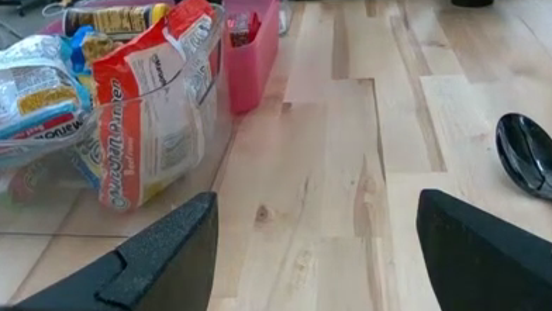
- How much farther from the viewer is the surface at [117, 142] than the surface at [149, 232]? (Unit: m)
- 0.190 m.
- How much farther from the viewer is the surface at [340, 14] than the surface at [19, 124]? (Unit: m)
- 0.322 m.
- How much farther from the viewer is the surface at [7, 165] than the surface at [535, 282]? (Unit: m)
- 0.235 m.
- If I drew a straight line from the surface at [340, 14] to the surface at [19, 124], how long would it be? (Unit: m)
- 0.447 m.
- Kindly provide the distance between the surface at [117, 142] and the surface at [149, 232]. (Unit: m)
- 0.204 m.
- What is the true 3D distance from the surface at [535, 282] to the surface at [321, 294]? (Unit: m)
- 0.196 m.
